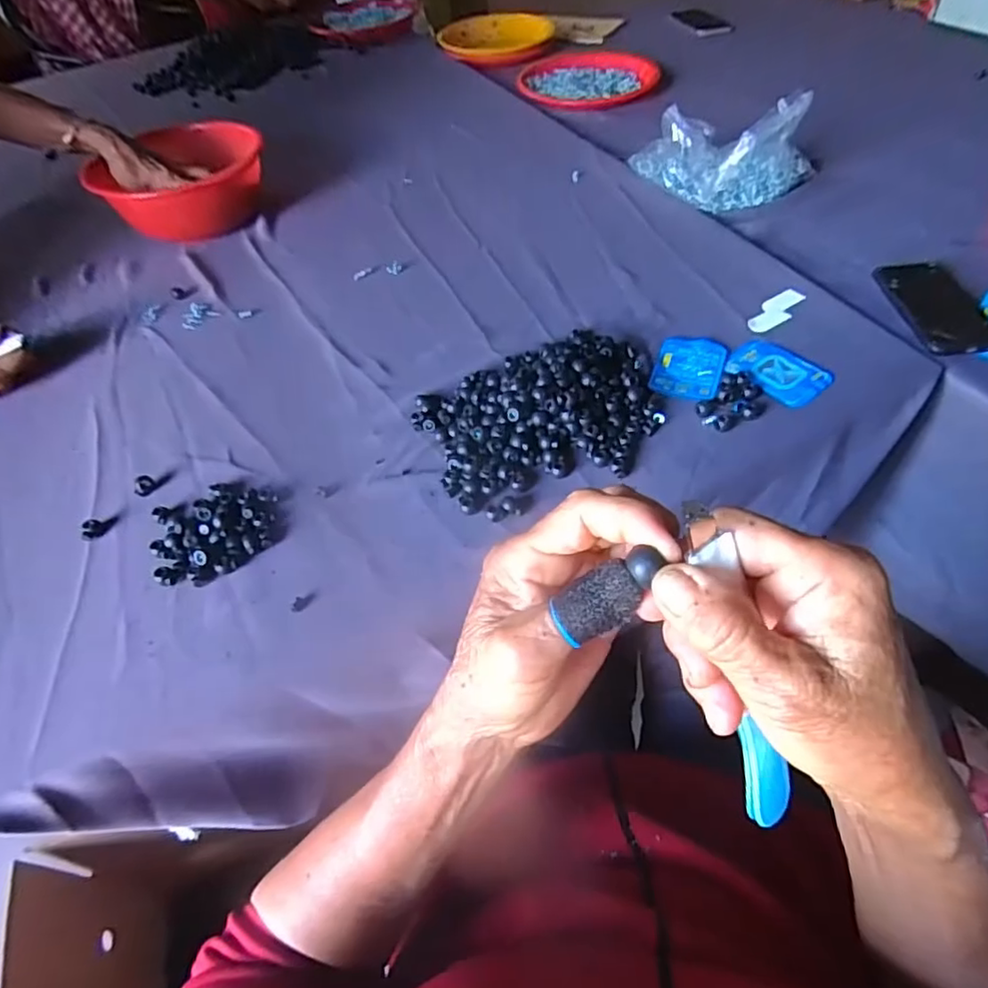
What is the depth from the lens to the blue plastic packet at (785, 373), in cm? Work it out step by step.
Edges: (734, 351), (819, 395)
Real size parallel to the image plane ≈ 9.6 cm
Apparent size = √((819 - 734)² + (395 - 351)²) = 96 px
Focal length ≈ 610 px
Distance from the camera = focal length · real size / apparent size = 610 · 9.6 / 96 = 61.0 cm
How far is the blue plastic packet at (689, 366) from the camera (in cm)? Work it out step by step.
Edges: (653, 369), (724, 368)
Real size parallel to the image plane ≈ 7.3 cm
Apparent size = √((724 - 653)² + (369 - 368)²) = 71 px
Distance from the camera = focal length · real size / apparent size = 610 · 7.3 / 71 = 62.7 cm
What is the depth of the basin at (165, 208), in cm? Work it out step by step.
Edges: (79, 179), (263, 149)
Real size parallel to the image plane ≈ 26.9 cm
Apparent size = √((263 - 79)² + (179 - 149)²) = 186 px
Distance from the camera = focal length · real size / apparent size = 610 · 26.9 / 186 = 88.2 cm
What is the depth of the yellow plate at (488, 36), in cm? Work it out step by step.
Edges: (437, 44), (556, 30)
Real size parallel to the image plane ≈ 25.2 cm
Apparent size = √((556 - 437)² + (44 - 30)²) = 120 px
Distance from the camera = focal length · real size / apparent size = 610 · 25.2 / 120 = 128.1 cm
